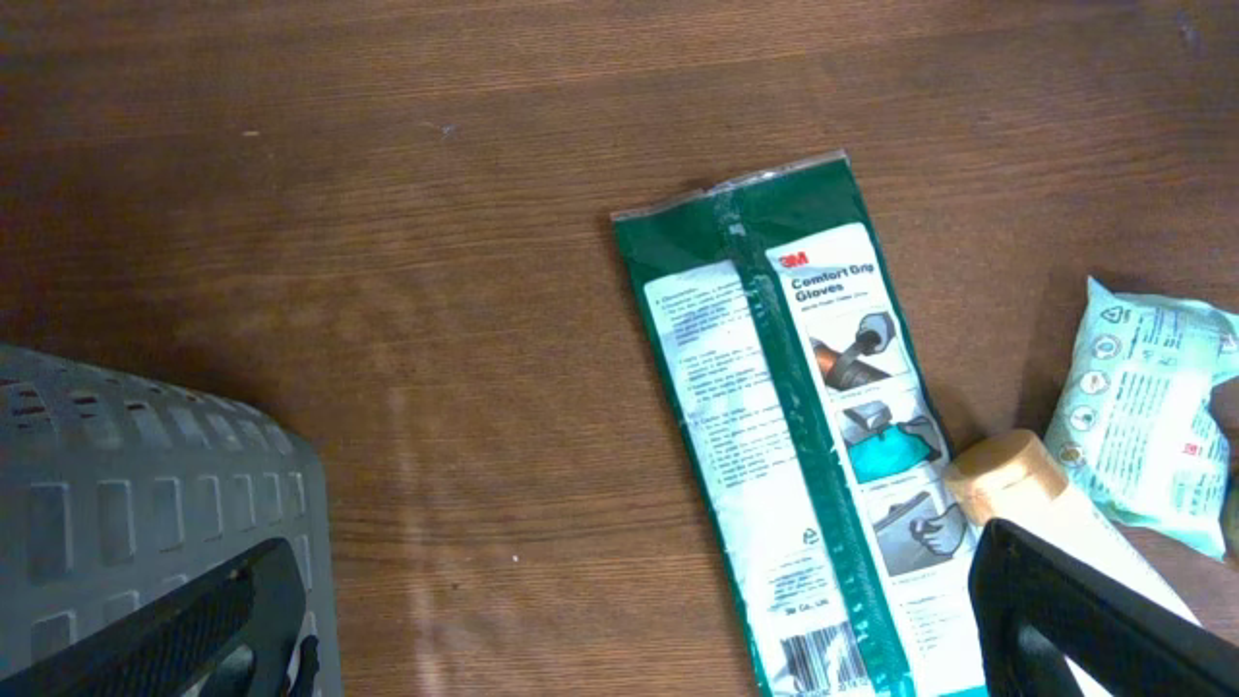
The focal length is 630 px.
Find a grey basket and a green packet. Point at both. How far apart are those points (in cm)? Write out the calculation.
Grey basket: pixel (157, 475), depth ≈ 21.5 cm
Green packet: pixel (777, 328), depth ≈ 33.6 cm
Offset across the image ≈ 24.9 cm
Depth offset = 33.6 - 21.5 = 12.1 cm
Distance = √(offset across the image² + depth offset²) = √(24.9² + 12.1²) = 27.7 cm
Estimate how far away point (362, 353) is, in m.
0.369
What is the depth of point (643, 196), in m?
0.371
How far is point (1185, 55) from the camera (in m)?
0.358
